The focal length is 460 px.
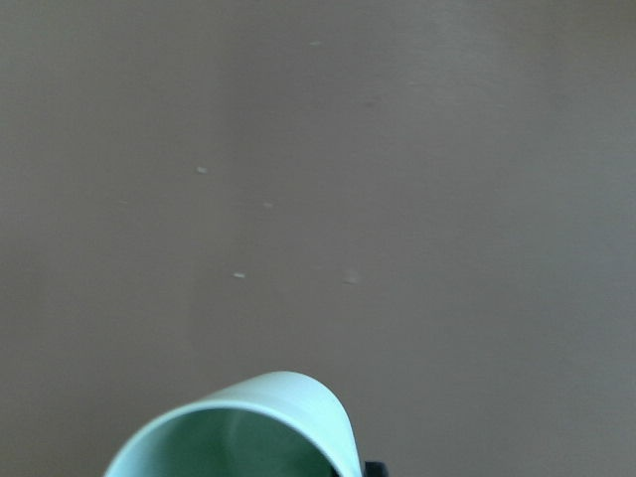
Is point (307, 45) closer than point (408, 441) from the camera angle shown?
No

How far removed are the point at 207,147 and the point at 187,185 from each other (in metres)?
0.023

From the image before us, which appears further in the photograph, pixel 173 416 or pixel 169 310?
pixel 169 310

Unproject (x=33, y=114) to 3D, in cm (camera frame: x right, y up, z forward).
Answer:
(-16.7, 7.2, 26.8)

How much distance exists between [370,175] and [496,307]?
91mm

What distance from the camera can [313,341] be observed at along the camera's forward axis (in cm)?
23.3

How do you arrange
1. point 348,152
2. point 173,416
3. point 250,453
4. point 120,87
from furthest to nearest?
point 120,87, point 348,152, point 250,453, point 173,416

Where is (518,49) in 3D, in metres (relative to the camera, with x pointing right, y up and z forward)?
(0.103, 0.098, 0.238)

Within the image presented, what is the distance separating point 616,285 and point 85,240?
275 millimetres

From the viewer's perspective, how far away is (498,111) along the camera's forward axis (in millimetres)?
236

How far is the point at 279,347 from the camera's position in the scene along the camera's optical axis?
0.235 meters

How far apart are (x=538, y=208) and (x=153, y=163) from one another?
8.03 inches

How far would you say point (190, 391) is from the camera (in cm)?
23.8

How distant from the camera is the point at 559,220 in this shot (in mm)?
226

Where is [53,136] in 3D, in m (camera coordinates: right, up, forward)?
(-0.154, 0.058, 0.265)

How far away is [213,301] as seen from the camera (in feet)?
0.794

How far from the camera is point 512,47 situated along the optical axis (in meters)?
0.239

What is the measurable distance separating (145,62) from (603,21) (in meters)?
0.248

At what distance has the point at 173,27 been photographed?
0.264m

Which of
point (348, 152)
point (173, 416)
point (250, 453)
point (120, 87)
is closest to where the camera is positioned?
point (173, 416)

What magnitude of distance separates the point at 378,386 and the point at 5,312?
0.685 feet

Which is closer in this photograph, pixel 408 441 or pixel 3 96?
pixel 408 441

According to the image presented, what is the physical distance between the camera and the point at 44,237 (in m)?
0.258
